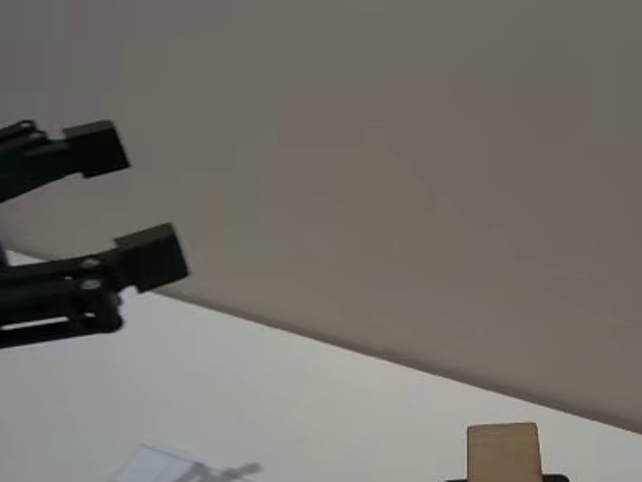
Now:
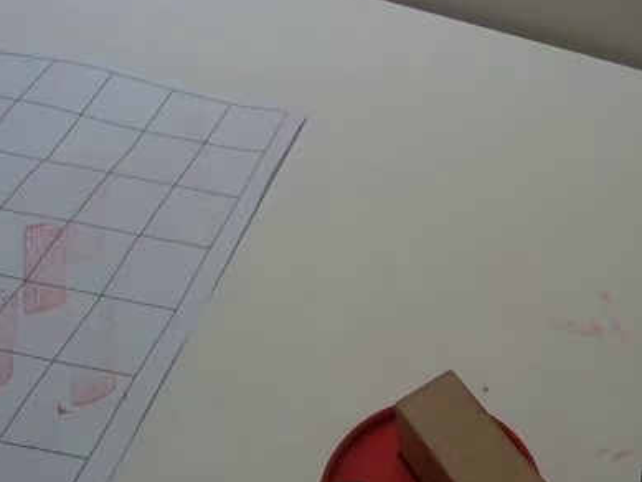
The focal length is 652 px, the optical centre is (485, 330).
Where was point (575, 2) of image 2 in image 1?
out of view
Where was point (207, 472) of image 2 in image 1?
out of view
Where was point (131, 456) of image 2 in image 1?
out of view
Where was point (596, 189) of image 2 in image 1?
out of view
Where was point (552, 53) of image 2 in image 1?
out of view
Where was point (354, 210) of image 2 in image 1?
out of view
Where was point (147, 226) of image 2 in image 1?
out of view
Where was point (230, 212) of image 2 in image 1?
out of view
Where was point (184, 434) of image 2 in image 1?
out of view
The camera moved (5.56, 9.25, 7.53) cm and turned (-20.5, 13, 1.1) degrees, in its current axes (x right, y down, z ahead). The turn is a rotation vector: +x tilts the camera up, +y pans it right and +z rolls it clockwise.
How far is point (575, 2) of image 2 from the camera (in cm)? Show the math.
Same point in image 1: out of view, so can't triangulate
Depth by eye: about 33.5 cm
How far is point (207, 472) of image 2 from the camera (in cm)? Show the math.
Same point in image 1: out of view, so can't triangulate
Depth by eye: about 19.2 cm
